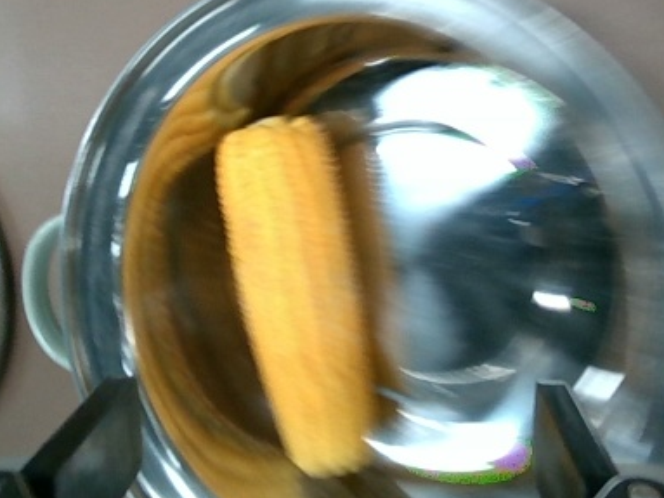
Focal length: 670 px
The corn located at [285, 216] is approximately 0.050 m in width.
The estimated length of the corn located at [285, 216] is 0.152 m.
